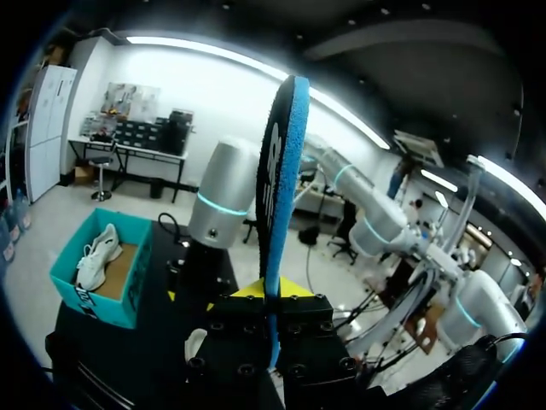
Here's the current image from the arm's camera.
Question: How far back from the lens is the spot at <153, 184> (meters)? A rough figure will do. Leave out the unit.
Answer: 2.30

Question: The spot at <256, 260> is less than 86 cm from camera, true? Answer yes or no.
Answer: no

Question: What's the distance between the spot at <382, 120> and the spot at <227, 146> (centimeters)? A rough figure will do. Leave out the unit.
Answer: 460

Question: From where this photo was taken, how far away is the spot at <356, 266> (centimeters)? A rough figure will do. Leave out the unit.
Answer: 287

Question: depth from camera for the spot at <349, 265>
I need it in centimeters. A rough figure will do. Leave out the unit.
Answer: 285

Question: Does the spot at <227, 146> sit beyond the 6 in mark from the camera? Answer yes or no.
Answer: yes

